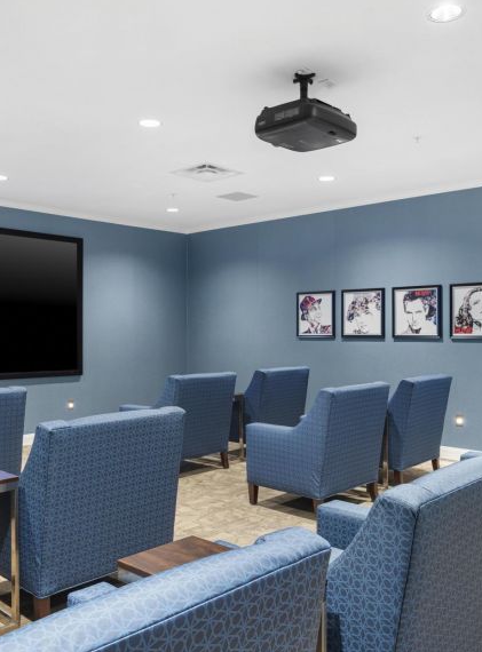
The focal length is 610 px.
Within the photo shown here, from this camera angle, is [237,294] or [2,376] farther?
[237,294]

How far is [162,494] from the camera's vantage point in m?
2.43

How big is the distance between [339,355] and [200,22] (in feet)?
13.3

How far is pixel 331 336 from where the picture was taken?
19.9 feet

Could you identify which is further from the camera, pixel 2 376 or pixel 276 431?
pixel 2 376

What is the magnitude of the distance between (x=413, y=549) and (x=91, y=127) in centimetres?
323

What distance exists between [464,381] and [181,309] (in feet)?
11.7

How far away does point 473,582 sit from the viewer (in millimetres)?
1378

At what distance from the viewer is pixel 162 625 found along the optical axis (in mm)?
756

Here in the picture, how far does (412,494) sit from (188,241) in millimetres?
6632

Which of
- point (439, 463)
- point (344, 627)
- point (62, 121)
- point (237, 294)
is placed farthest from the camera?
point (237, 294)

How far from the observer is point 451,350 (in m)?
5.20

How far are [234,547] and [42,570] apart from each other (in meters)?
0.89

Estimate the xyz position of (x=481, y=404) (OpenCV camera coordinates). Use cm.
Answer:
(199, 65, 503)

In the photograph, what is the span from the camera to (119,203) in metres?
5.93

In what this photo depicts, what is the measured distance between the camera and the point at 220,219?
6.87 meters

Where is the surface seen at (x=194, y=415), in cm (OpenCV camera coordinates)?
(-34, 65, 437)

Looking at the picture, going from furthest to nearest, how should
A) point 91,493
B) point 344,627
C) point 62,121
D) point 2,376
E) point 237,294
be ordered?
1. point 237,294
2. point 2,376
3. point 62,121
4. point 91,493
5. point 344,627

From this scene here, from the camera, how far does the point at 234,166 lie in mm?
4621

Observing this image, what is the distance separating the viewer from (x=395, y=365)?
18.3ft

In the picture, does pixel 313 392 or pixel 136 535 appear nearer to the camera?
pixel 136 535

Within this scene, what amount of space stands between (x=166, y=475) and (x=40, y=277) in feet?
13.9

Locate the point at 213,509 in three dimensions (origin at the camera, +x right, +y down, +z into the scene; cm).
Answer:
(-17, 112, 369)
